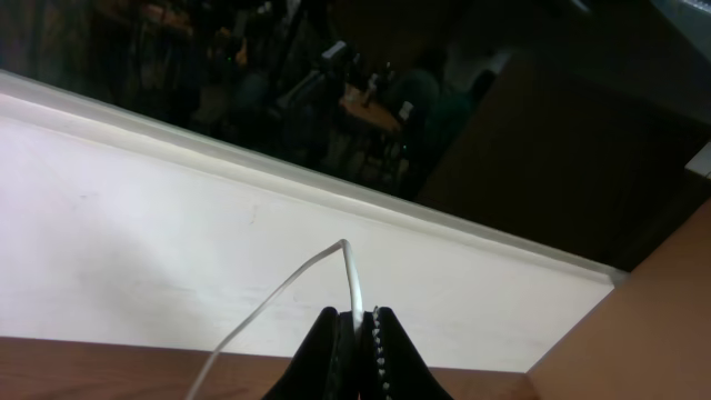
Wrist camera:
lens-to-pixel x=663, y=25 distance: 59 centimeters
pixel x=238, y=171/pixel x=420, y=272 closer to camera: pixel x=238, y=171
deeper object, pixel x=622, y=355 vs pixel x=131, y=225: pixel x=622, y=355
